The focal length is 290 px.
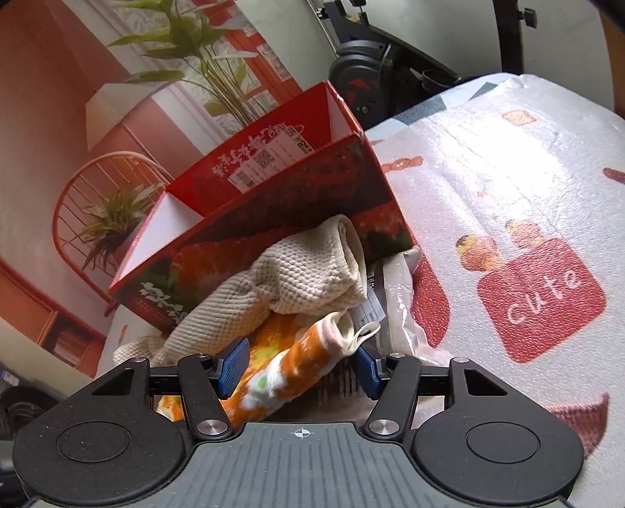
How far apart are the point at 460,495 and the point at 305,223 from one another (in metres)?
0.201

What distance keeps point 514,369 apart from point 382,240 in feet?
0.474

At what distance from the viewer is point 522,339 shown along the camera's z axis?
153 millimetres

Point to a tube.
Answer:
[297, 371]

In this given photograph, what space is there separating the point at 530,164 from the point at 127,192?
896 millimetres

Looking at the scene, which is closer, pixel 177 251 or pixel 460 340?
pixel 460 340

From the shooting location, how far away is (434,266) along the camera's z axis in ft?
0.762

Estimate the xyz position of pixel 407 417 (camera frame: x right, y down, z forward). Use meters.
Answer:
(0.026, 0.035, 0.061)

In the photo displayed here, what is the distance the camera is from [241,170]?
419 mm

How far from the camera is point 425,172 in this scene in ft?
1.011

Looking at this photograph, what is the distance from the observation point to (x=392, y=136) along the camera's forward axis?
1.314ft

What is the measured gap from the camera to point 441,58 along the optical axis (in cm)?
81.2

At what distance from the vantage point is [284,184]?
7.64 inches

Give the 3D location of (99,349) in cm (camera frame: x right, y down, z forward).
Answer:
(-69.4, 26.5, 82.1)

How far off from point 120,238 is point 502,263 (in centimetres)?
89.9

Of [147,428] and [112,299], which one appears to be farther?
[112,299]

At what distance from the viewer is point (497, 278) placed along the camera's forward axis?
189 millimetres

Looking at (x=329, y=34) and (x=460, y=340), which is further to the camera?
(x=329, y=34)
